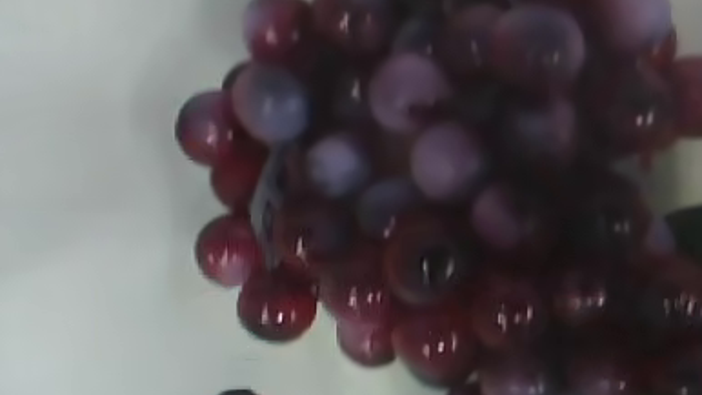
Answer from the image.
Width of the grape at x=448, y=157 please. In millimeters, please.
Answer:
16 mm
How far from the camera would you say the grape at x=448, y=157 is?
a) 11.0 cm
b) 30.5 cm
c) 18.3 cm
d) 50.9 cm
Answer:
c
